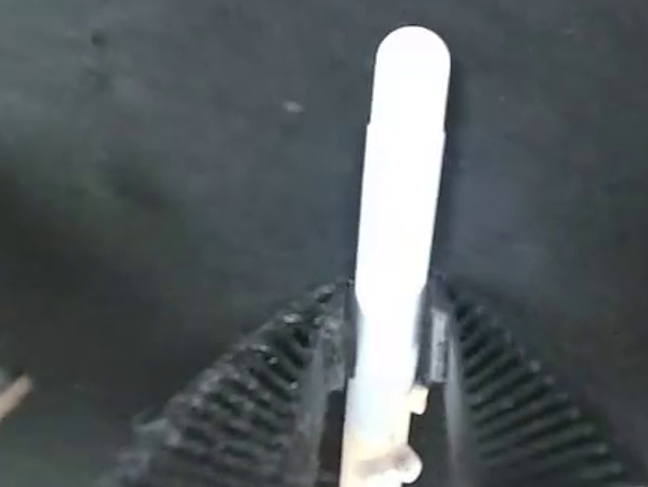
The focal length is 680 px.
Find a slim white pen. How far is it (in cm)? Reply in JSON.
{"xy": [400, 193], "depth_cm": 12.5}
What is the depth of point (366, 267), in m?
0.126
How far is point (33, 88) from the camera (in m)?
0.116
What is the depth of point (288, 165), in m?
0.120
